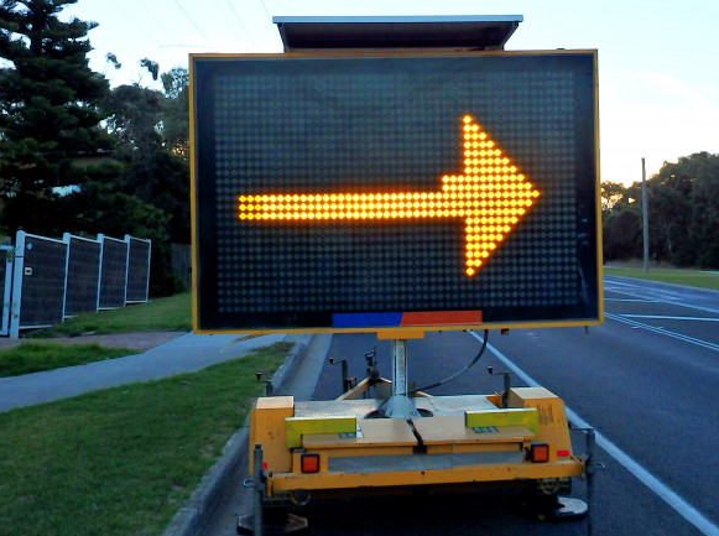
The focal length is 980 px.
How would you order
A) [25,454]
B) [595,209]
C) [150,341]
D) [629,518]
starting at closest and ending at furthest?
[595,209] < [629,518] < [25,454] < [150,341]

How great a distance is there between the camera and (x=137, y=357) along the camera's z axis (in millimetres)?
15650

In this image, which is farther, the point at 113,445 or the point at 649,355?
the point at 649,355

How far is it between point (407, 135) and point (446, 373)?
8801mm

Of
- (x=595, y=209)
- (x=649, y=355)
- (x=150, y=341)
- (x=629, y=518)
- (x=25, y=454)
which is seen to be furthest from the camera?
(x=150, y=341)

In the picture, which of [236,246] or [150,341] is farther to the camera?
[150,341]

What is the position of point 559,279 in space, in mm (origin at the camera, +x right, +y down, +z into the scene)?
(1134, 62, 5506)

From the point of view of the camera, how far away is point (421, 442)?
5620 mm

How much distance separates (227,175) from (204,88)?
0.49m

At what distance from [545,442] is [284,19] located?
9.49ft

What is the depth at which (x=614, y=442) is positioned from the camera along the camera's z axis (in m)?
8.75

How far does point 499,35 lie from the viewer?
5.70 m

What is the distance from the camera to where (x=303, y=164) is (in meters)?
5.37

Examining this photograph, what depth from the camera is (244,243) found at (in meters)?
5.39

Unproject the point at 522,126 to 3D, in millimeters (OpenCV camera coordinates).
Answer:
(915, -790, 5428)

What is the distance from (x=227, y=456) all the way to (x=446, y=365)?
287 inches

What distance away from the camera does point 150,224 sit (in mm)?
35352

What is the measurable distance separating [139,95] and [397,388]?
1924 inches

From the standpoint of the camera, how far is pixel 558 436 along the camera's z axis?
592cm

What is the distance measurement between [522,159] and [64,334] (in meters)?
16.4

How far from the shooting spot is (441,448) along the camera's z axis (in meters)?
5.67

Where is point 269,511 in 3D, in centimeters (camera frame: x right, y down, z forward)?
(-59, 160, 651)

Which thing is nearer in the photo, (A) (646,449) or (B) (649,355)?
(A) (646,449)
